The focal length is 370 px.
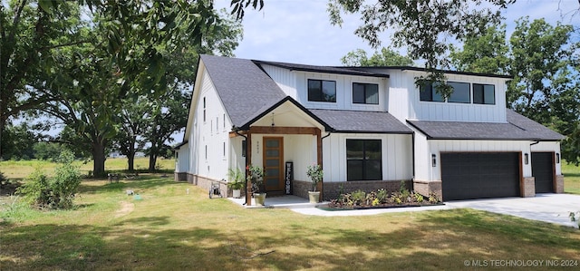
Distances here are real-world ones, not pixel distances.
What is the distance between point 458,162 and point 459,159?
0.13 metres

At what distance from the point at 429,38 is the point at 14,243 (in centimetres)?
1164

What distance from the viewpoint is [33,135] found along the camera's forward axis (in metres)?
36.4

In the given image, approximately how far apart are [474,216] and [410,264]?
6.57 meters

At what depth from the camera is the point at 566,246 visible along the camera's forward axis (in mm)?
8078

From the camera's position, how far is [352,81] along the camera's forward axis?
1758cm

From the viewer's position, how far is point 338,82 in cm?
1734

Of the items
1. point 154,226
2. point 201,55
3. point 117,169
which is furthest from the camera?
point 117,169

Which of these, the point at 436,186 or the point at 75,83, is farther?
the point at 436,186

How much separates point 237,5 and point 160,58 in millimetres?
1007

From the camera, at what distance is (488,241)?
8367 millimetres

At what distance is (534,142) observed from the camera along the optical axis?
56.9ft

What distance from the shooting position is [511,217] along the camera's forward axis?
1155cm

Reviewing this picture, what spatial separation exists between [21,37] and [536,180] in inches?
993

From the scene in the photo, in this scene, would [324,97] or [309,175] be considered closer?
[309,175]

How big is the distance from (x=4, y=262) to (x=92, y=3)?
507cm

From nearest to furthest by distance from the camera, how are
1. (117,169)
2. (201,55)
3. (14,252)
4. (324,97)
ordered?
(14,252) < (324,97) < (201,55) < (117,169)

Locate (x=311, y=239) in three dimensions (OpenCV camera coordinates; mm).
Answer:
(491, 2402, 8523)

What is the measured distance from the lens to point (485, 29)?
35.9ft

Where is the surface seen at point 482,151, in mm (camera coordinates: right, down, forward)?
(8321, 705, 15977)

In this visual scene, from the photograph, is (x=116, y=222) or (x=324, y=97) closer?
(x=116, y=222)

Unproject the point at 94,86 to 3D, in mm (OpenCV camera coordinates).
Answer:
(-2139, -536, 4051)

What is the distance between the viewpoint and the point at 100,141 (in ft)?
111
